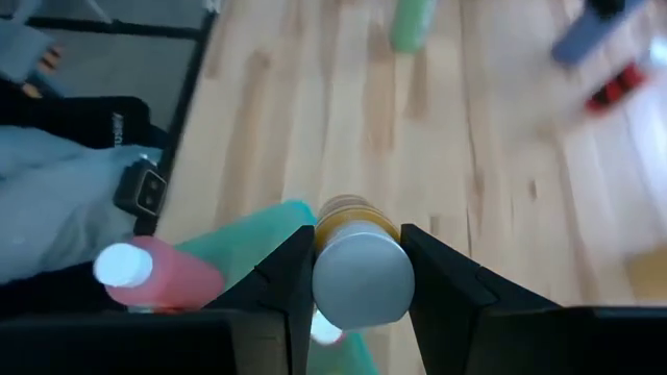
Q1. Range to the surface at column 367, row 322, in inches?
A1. Roughly 3.4 in from the viewpoint.

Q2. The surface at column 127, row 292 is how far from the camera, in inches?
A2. It's about 9.1 in away.

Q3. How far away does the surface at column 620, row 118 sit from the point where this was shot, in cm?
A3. That's 45.4 cm.

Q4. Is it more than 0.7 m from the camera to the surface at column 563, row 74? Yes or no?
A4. No.

